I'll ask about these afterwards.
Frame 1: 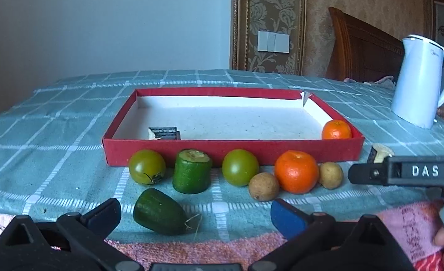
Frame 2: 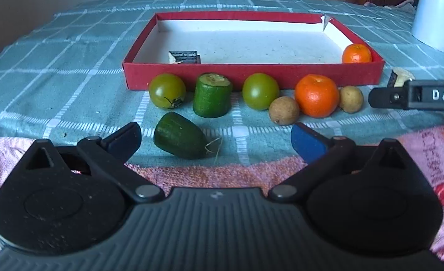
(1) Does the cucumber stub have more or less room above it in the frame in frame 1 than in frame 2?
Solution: more
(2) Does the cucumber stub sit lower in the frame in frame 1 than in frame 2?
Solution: yes
